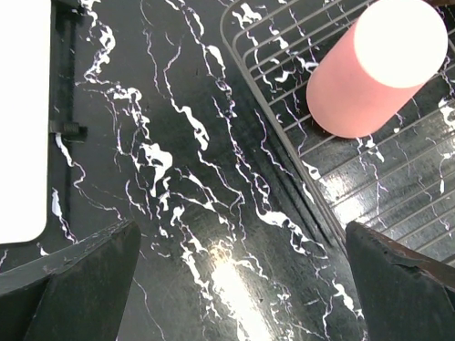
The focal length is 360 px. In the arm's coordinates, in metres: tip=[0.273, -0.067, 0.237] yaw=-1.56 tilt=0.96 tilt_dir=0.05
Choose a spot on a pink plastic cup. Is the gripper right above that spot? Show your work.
Pink plastic cup: at (394, 48)
Going straight down, the gripper lands at: (259, 218)
Error right in the image ≈ 0.090 m
Error up in the image ≈ 0.110 m
Image right, in the arm's axes = (cos(yaw), sin(yaw)) = (cos(-1.56), sin(-1.56)) = (0.011, -1.000)
Image up, in the arm's axes = (-sin(yaw), cos(yaw)) = (1.000, 0.011)
Move = error right · image right + error up · image up = 0.090 · (0.011, -1.000) + 0.110 · (1.000, 0.011) = (0.111, -0.089) m
Goal = tip + move = (0.273, -0.067) + (0.111, -0.089) = (0.384, -0.156) m
Distance to move = √(0.111² + (-0.089)²) = 0.142 m
Lined up (within 0.02 m)? 0.142 ≥ 0.02, so no
